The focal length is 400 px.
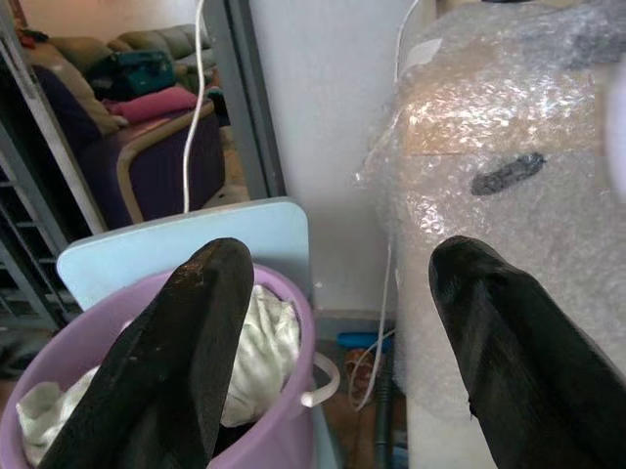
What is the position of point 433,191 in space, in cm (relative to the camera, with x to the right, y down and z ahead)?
(10.0, -3.5, 33.3)

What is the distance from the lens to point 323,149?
0.922 m

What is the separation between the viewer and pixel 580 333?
65 mm

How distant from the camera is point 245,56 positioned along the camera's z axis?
0.815 m

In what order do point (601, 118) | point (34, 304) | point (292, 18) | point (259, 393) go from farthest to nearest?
point (34, 304) → point (292, 18) → point (259, 393) → point (601, 118)

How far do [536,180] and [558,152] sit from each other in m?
0.024

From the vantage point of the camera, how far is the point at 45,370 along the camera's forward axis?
0.455 metres

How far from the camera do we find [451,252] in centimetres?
9.8

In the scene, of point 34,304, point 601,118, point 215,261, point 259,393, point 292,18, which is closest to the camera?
point 215,261

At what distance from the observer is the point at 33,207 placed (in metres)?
1.163

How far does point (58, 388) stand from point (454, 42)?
1.773 ft

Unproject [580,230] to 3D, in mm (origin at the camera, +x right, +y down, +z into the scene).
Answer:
(203, -3, 301)

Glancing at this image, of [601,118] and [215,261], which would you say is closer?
[215,261]

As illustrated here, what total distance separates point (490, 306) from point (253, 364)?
42.4cm

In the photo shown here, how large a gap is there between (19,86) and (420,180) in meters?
1.218

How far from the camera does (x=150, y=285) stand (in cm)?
56.7

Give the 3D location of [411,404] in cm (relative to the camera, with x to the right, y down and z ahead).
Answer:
(12.1, 21.3, 49.7)

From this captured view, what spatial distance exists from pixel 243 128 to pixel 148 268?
40.8 centimetres

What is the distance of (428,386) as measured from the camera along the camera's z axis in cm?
41.6

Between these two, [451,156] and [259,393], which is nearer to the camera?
[451,156]

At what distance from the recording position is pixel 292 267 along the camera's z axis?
2.087ft

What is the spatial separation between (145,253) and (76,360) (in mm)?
169
